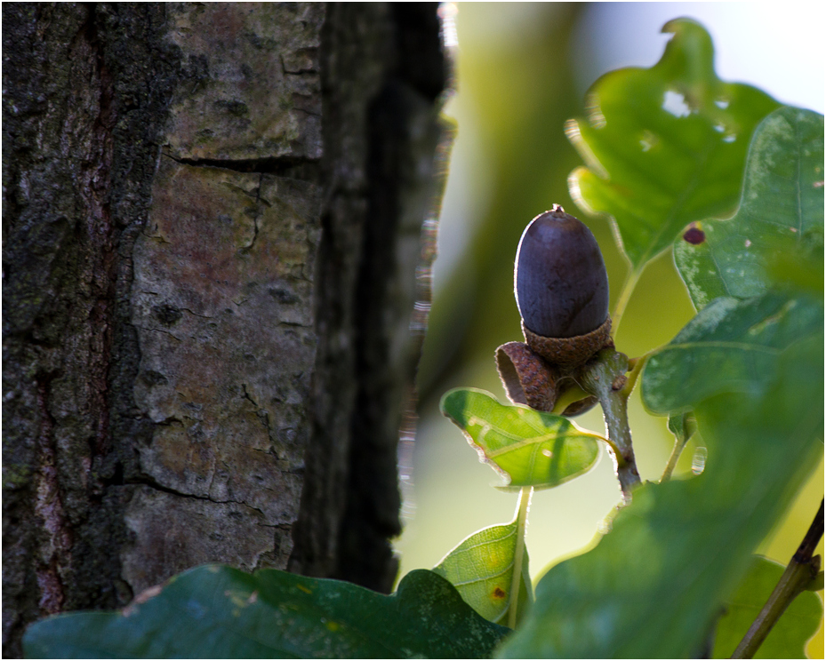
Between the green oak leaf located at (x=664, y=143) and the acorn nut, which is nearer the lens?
The acorn nut, I think.
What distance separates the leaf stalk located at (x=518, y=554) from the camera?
It's roughly 0.17m from the lens.
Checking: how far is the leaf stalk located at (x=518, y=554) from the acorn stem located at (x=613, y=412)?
0.03m
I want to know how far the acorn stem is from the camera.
The acorn stem sits about 0.16m away.
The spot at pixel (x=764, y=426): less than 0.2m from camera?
Yes
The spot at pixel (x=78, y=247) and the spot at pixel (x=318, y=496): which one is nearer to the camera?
The spot at pixel (x=78, y=247) sits closer.
